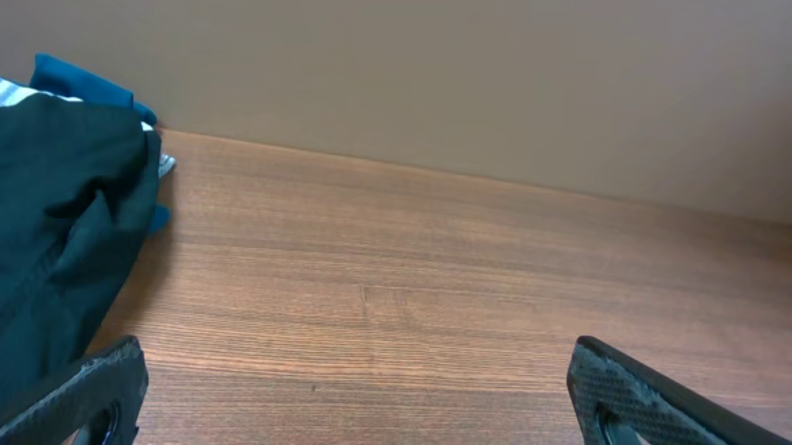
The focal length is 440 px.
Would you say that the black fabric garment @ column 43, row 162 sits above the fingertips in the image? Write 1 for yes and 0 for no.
1.
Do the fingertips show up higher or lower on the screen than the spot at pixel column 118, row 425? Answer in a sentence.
In the image, the fingertips appear higher than the spot at pixel column 118, row 425.
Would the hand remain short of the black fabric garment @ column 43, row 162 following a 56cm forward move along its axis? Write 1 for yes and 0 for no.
0
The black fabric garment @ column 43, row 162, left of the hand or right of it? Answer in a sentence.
Relative to my fingers, the black fabric garment @ column 43, row 162 is on my left.
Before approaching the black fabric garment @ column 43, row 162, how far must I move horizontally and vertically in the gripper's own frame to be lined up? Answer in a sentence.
To line the gripper up with the black fabric garment @ column 43, row 162 in its own frame, it should move 24.6cm to the left and 4.7cm down.
